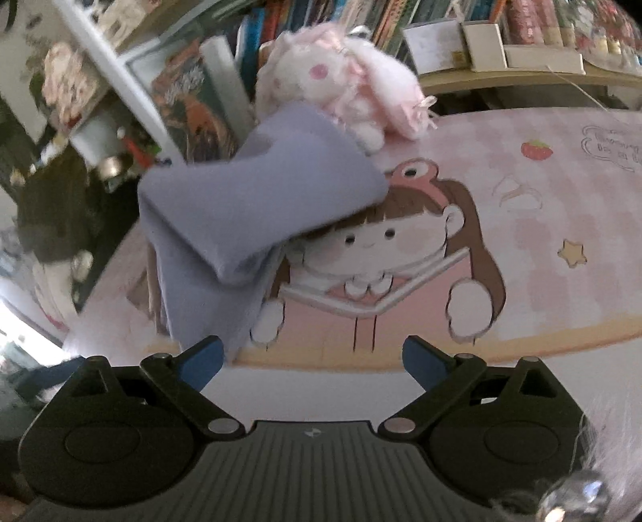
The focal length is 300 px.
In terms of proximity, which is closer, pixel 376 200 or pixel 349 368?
pixel 349 368

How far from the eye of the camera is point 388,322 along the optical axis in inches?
7.60

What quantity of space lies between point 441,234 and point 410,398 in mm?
128

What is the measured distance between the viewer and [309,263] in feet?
0.86

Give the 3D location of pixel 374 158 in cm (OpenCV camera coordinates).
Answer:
(7.5, -12.6, 32.3)

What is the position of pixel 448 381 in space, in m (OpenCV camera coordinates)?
(0.038, 0.031, 0.071)

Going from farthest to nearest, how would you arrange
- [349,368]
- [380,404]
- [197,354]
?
[349,368] > [380,404] > [197,354]

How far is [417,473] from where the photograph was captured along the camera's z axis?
0.137 ft

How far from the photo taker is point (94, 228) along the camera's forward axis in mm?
544

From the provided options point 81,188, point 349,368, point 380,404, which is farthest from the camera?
point 81,188

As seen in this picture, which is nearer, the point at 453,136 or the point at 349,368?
the point at 349,368

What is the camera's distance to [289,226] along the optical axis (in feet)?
0.71

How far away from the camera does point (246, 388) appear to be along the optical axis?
0.681ft

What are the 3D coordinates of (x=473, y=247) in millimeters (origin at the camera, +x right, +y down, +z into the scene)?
(121, -15, 197)

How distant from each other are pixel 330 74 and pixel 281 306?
0.23m

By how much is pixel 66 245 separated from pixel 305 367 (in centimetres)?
65.4

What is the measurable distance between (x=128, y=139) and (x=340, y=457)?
2.292 ft

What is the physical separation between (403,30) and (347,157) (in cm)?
24.0

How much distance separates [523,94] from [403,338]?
35.3 cm

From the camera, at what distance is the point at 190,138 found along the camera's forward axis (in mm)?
428

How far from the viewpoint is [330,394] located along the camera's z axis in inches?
7.00

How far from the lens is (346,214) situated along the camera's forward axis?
240mm

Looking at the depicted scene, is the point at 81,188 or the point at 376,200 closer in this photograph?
the point at 376,200
